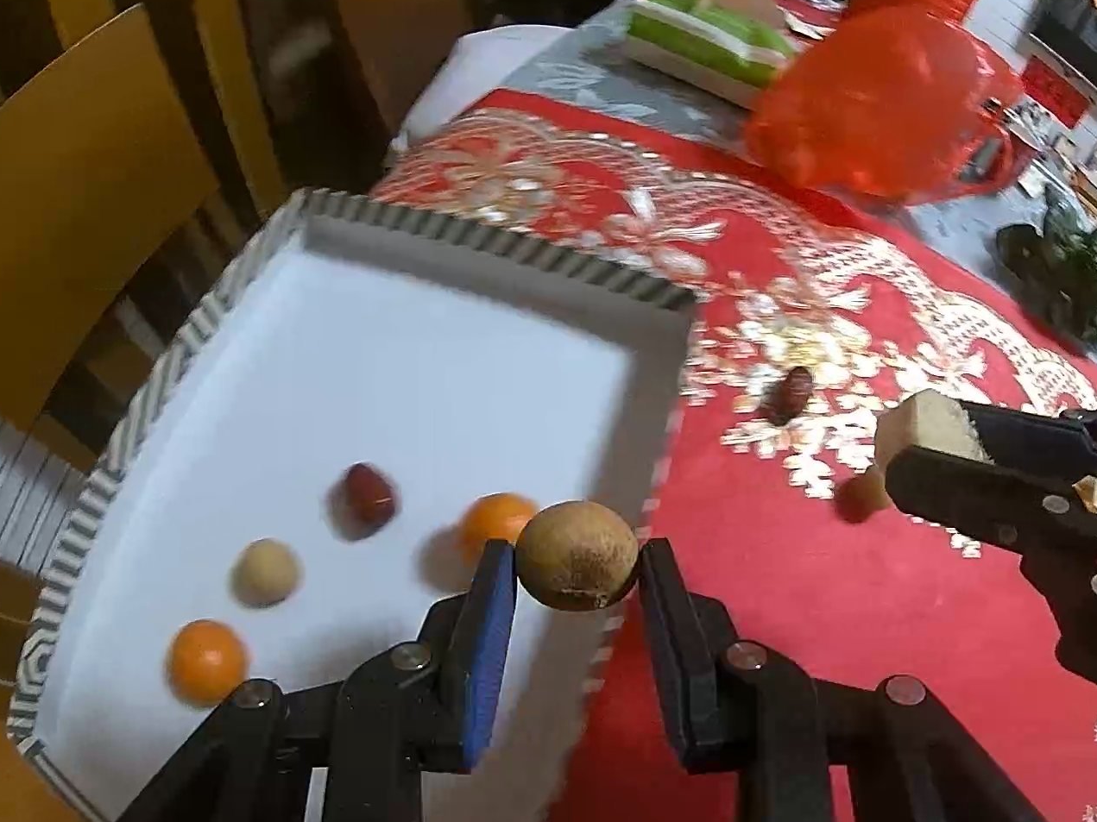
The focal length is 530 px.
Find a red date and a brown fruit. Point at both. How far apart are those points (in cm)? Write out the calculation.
Red date: at (364, 498), depth ≈ 19.2 cm
Brown fruit: at (576, 555), depth ≈ 11.0 cm
Gap in the image plane ≈ 8.2 cm
Depth gap = 19.2 - 11.0 = 8.2 cm
Total distance = sqrt(gap in the image plane^2 + depth gap^2) = sqrt(8.2^2 + 8.2^2) = 11.6 cm
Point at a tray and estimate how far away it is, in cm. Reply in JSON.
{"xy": [375, 389], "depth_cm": 23.2}
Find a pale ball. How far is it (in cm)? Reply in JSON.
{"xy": [265, 570], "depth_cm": 16.9}
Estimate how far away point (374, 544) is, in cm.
19.9
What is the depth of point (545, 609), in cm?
19.5
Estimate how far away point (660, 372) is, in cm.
24.6
